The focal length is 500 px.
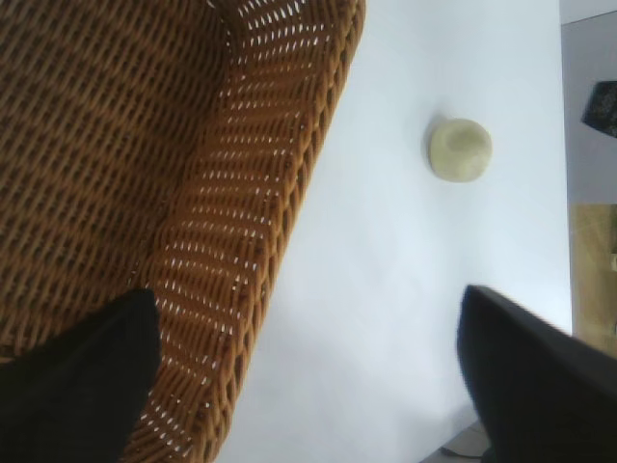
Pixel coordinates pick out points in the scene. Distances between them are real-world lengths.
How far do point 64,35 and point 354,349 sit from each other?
0.986 ft

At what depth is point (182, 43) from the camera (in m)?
0.279

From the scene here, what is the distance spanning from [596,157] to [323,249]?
0.609 meters

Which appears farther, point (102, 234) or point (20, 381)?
point (102, 234)

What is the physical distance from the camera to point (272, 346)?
35.7 centimetres

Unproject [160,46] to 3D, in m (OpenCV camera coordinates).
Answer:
(-0.084, -0.094, 0.273)

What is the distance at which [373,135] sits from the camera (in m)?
0.413

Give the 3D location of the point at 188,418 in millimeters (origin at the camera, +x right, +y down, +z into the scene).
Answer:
(-55, 87, 217)

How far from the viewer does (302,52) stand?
263 millimetres

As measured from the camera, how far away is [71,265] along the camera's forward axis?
0.814 ft

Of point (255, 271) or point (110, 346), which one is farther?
point (255, 271)

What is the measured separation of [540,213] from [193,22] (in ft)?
1.573

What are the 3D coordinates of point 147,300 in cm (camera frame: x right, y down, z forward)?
(-3.8, 1.9, 11.4)

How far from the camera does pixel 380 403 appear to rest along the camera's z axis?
433 mm

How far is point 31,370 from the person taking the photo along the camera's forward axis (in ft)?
0.264

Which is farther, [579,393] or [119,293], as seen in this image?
[119,293]

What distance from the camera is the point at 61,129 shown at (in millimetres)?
242

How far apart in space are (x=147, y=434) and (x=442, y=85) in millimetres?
384

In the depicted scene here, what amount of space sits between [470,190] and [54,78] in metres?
0.393

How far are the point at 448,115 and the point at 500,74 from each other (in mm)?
105

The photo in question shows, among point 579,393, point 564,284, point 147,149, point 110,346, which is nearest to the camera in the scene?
point 579,393

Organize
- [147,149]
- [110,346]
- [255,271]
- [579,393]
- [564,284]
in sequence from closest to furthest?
1. [579,393]
2. [110,346]
3. [255,271]
4. [147,149]
5. [564,284]

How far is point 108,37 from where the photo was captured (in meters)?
0.254
